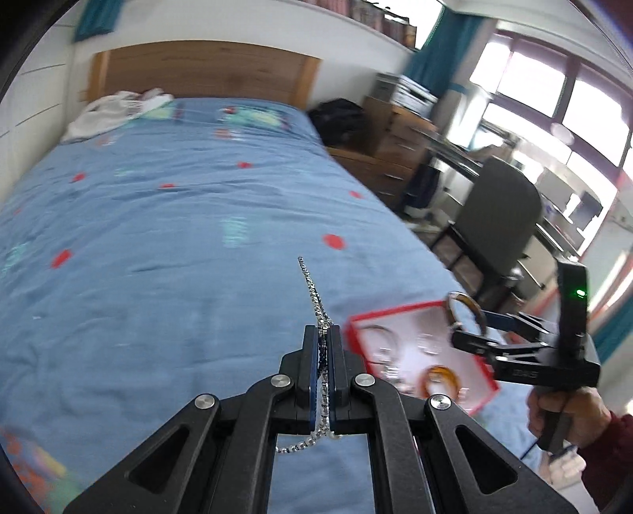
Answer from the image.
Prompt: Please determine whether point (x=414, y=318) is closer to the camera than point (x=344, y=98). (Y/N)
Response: Y.

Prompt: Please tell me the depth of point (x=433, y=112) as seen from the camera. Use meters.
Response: About 1.55 meters.

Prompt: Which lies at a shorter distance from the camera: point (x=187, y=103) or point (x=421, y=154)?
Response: Point (x=187, y=103).

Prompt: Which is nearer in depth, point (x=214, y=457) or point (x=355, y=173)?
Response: Point (x=214, y=457).

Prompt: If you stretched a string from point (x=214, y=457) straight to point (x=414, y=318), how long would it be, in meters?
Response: About 0.41 meters.

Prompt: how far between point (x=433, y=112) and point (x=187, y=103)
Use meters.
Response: About 1.79 meters.

